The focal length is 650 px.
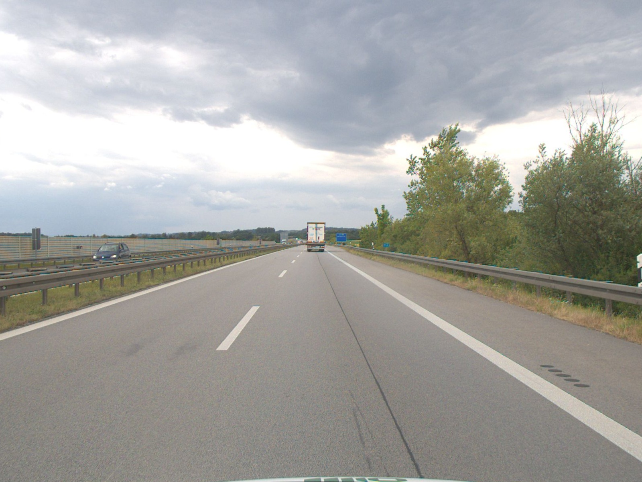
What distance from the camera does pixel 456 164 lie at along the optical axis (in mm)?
38661

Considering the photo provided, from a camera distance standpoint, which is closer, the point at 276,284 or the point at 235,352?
the point at 235,352

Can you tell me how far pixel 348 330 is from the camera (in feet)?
36.1

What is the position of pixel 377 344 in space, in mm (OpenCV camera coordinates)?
(837, 1451, 9571)

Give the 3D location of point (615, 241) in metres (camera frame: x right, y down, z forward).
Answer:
(9.57, 0.01, 21.03)

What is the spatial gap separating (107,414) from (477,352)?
5.14m

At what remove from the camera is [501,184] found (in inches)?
1502

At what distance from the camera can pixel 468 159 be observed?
39.1m

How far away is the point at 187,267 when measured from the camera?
105 ft

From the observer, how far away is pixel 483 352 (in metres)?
8.87

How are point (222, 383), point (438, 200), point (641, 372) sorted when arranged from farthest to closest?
1. point (438, 200)
2. point (641, 372)
3. point (222, 383)

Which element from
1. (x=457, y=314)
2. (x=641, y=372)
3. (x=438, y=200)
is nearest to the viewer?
(x=641, y=372)

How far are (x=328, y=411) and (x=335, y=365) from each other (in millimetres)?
1913

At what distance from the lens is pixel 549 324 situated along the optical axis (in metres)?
11.8

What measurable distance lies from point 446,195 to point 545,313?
83.2ft

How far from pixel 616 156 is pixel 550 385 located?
52.2ft

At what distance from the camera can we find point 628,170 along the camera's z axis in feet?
66.4

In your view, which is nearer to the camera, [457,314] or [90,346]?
[90,346]

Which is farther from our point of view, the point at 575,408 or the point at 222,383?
the point at 222,383

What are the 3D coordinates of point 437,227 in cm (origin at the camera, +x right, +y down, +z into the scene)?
(698, -77, 3878)

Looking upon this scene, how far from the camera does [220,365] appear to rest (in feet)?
25.7

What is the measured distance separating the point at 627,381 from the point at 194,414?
464cm

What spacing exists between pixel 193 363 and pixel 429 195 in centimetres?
3220
